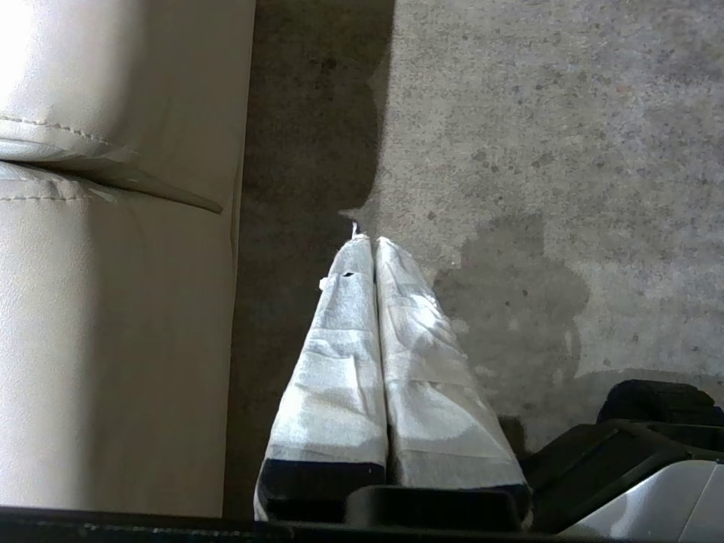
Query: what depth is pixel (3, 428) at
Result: 14.3 cm
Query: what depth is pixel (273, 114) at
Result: 56.5 cm
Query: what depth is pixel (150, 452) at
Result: 21.4 cm
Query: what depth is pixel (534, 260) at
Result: 58.5 cm
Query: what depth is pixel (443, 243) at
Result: 58.0 cm
